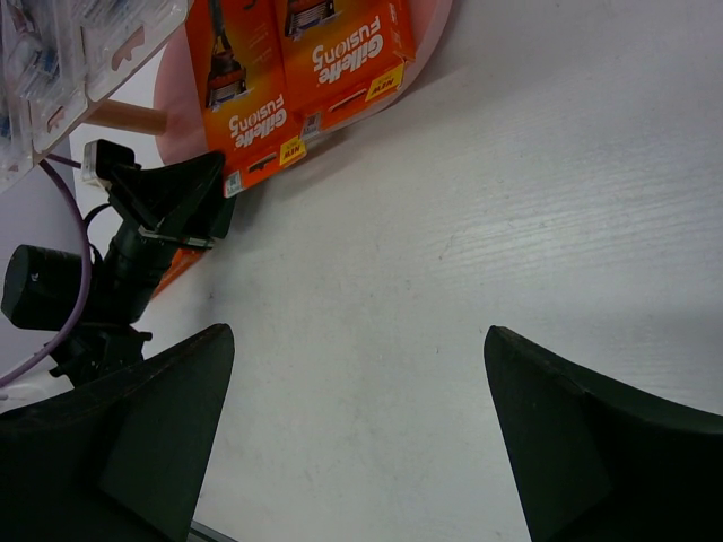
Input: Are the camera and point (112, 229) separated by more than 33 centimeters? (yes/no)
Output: yes
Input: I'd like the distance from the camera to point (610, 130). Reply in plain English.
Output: Around 24.6 centimeters.
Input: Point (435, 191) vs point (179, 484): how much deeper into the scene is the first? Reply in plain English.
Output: About 21.5 centimeters further away.
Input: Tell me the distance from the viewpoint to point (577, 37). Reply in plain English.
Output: Somewhere near 25.4 centimeters.
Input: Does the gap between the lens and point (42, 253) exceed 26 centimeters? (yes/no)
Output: yes
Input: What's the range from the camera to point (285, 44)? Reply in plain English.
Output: It's 33.4 centimeters away.
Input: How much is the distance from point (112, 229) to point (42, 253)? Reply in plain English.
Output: About 35.3 centimeters, straight-line.
